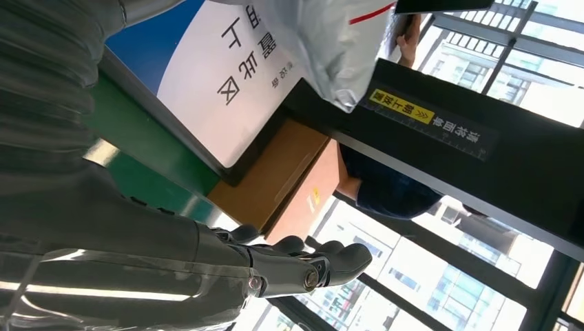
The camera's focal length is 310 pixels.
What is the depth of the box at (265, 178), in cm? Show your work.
Actual size ≈ 17.9 cm
Endpoints: (234, 218), (307, 127)
Apparent size = √((307 − 234)² + (218 − 127)²) = 117 px
Depth = focal length × actual size ÷ apparent size = 310 × 17.9 ÷ 117 = 47.4 cm
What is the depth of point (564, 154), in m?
0.362
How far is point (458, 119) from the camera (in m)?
0.404
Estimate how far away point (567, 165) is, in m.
0.358
